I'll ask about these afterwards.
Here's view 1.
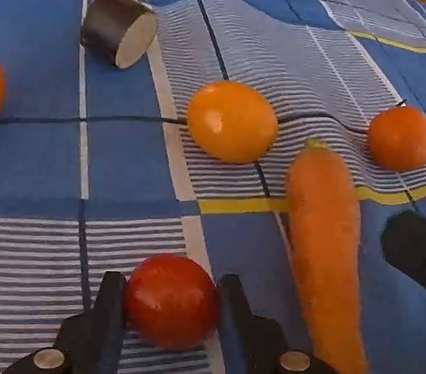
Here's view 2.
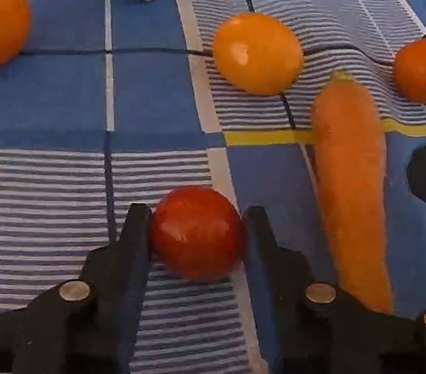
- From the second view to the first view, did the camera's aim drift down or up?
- up
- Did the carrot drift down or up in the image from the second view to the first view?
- down
